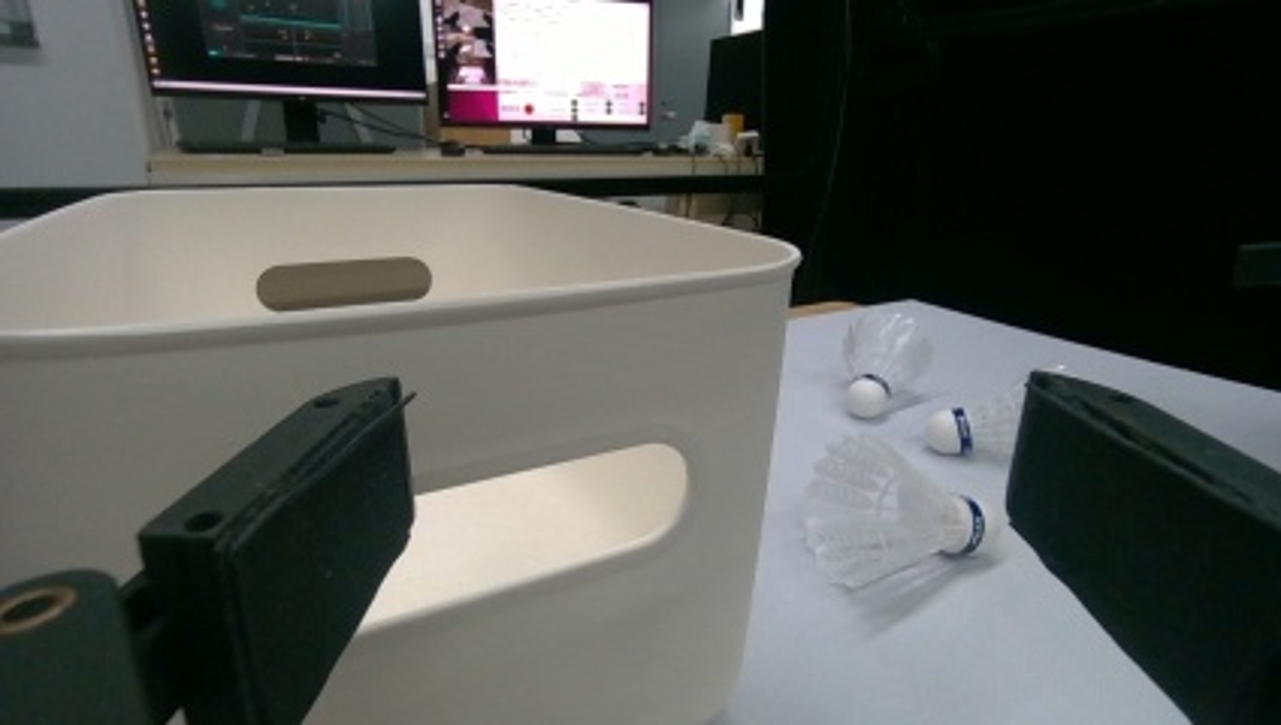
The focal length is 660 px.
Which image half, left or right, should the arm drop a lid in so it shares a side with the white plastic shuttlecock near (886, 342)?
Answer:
right
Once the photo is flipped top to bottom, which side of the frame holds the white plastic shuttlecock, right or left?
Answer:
right
